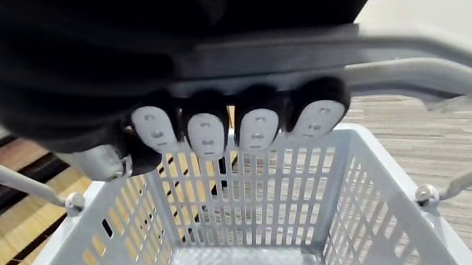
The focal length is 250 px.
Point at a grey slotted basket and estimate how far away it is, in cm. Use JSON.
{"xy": [298, 245], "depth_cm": 35.8}
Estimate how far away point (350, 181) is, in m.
0.263
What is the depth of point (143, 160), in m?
0.107
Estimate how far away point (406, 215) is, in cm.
15.9
